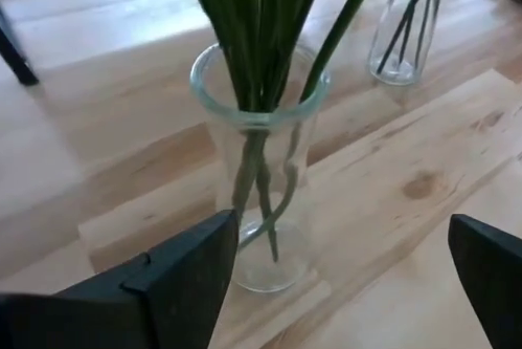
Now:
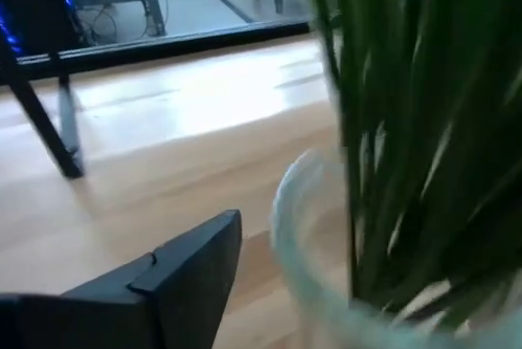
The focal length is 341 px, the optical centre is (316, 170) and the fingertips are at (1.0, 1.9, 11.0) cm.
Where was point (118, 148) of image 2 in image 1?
[68, 57]
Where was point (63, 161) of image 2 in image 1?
[18, 70]
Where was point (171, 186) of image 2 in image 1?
[124, 88]
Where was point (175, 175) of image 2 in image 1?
[126, 80]
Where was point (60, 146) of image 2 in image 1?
[13, 54]
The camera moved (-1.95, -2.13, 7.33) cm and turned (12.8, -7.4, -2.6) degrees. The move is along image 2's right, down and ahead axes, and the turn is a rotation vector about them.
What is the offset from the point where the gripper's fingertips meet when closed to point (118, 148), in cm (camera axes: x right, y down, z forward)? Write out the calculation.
In image 1: (68, 57)
Lens distortion: small, but the parallax is too slight for a reliable depth
Depth by eye: about 29.2 cm
Right of the camera: about -17.2 cm
Down from the camera: about -1.9 cm
Offset = (right, down, depth) - fingertips = (-17.2, -1.9, 29.2) - (1.0, 1.9, 11.0) = (-18.2, -3.8, 18.2) cm
Is that point where the fingertips would close? no
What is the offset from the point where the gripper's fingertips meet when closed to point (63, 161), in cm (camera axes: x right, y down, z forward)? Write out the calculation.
In image 1: (18, 70)
Lens distortion: small
With the camera's turn undone = (18, 70) rotated by (-12.8, 7.4, 2.6) degrees = (100, 144)
Disparity in x = 100 - 63 = 37 px
Pixels from centre = 100 - 316 = -216 px
Depth = (focal length * move right - pixels from centre * move ahead) / disparity = (341 * (-1.95) - (-216) * 7.33) / 37 = (-664.95 - (-1583.28)) / 37 = 918.33 / 37 = 24.8 cm
Right of the camera: about -18.8 cm
Down from the camera: about -0.6 cm
Offset = (right, down, depth) - fingertips = (-18.8, -0.6, 24.8) - (1.0, 1.9, 11.0) = (-19.8, -2.5, 13.8) cm
Is that point where the fingertips would close? no
